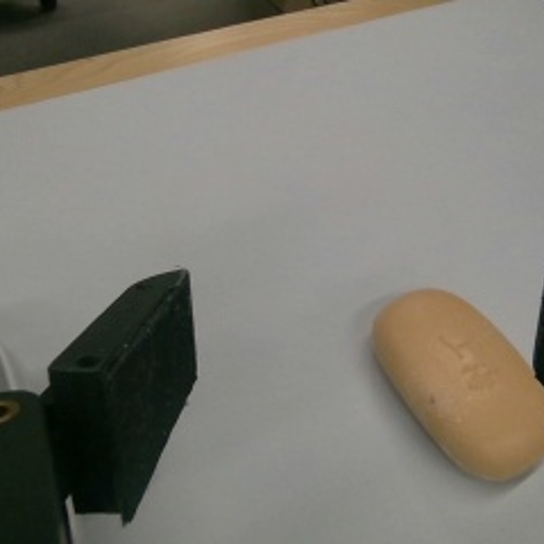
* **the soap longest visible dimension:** 9.0 cm
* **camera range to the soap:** 20.4 cm
